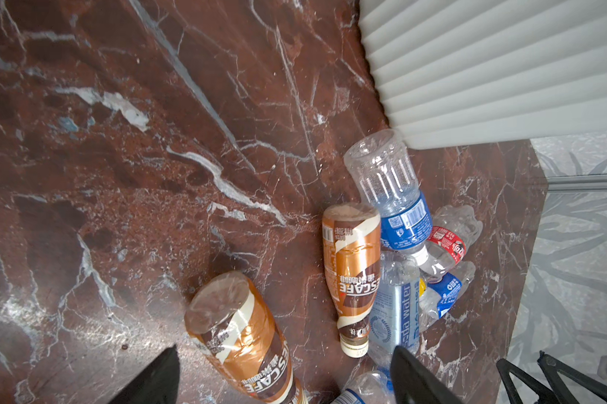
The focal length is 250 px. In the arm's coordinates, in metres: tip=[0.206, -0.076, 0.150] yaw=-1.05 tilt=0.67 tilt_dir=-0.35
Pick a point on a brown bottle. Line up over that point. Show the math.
Brown bottle: at (230, 323)
Where the gripper would land: (194, 275)
Gap right in the image ≈ 0.010 m
Gap up in the image ≈ -0.019 m
Image right, in the arm's axes = (cos(yaw), sin(yaw)) = (cos(-1.05), sin(-1.05)) = (0.498, -0.867)
Image up, in the arm's axes = (-sin(yaw), cos(yaw)) = (0.867, 0.498)
Move = gap right × image right + gap up × image up = 0.010 × (0.498, -0.867) + (-0.019) × (0.867, 0.498) = (-0.011, -0.018) m
Goal = tip + move = (0.206, -0.076) + (-0.011, -0.018) = (0.195, -0.094) m
Distance to move = √((-0.011)² + (-0.018)²) = 0.021 m
Lined up before the move (within 0.02 m)? 0.021 ≥ 0.02, so no
